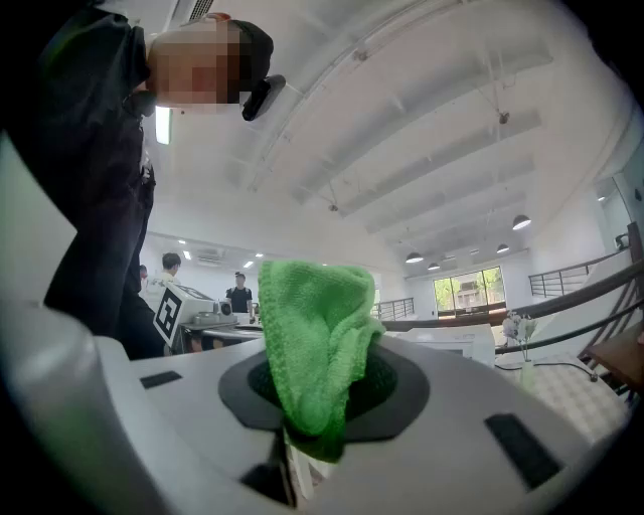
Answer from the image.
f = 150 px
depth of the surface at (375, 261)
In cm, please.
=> 498.9 cm.
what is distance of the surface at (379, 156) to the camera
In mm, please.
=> 2585 mm.
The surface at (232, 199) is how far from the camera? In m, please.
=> 2.625 m.
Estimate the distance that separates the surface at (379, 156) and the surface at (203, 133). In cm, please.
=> 309.0 cm.
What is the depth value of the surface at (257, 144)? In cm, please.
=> 198.5 cm.
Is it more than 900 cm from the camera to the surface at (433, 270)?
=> No.
